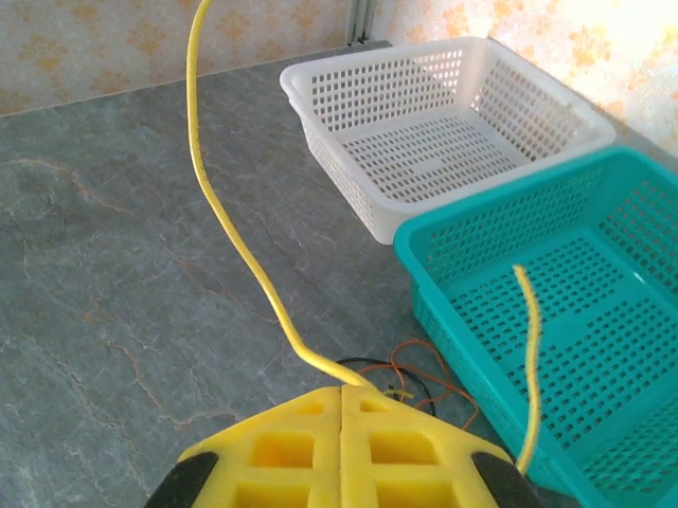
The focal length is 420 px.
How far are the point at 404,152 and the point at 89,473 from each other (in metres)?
0.492

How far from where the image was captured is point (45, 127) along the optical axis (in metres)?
0.537

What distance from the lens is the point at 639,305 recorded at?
46.8 centimetres

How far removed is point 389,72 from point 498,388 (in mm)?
444

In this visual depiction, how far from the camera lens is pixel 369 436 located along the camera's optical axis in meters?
0.069

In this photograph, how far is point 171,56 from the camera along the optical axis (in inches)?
26.70

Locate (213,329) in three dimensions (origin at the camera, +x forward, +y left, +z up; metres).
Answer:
(0.392, 0.123, -0.075)

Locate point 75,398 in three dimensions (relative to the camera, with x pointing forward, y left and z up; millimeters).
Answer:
(342, 223, -123)

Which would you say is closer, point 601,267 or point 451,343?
point 451,343

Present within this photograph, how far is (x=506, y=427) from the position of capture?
32.6 centimetres

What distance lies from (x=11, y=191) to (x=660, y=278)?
2.467 feet

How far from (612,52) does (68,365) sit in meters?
0.666

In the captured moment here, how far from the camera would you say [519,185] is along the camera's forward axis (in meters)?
0.409

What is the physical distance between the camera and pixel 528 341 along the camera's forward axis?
0.416 meters

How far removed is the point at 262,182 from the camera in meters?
0.520

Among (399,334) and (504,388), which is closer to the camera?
(504,388)

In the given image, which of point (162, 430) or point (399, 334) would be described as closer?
point (162, 430)
